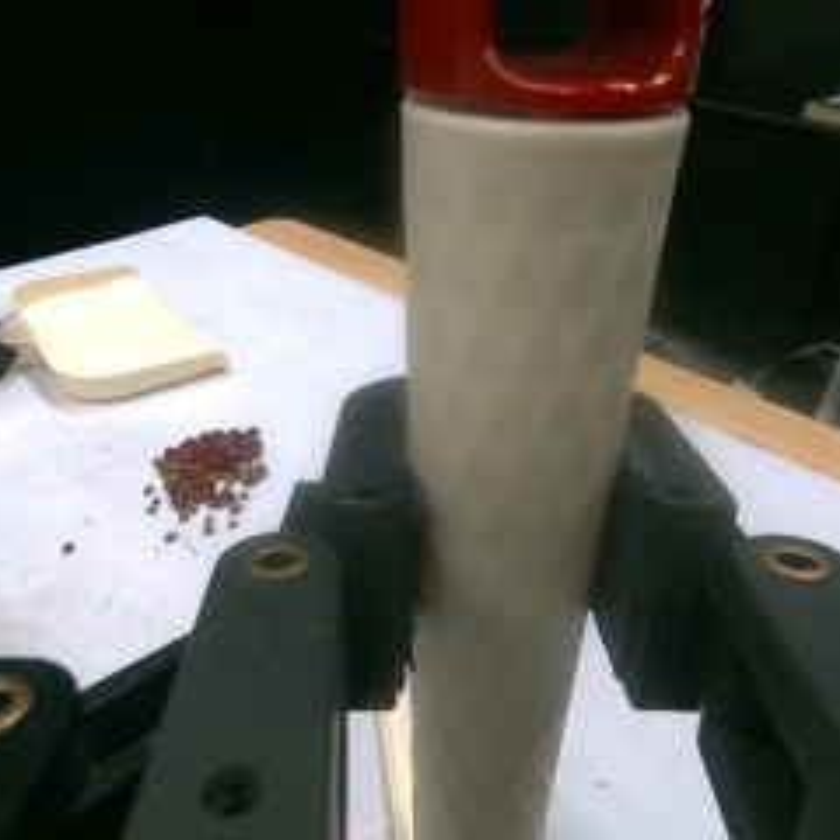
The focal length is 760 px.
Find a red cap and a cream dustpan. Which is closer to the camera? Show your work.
Red cap: pixel (628, 75), depth ≈ 6.2 cm
Cream dustpan: pixel (96, 330), depth ≈ 54.3 cm
Comparison: 6.2 < 54.3
Closer: red cap
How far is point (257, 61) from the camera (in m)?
1.459
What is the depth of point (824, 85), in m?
1.655
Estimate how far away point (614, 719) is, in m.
0.305
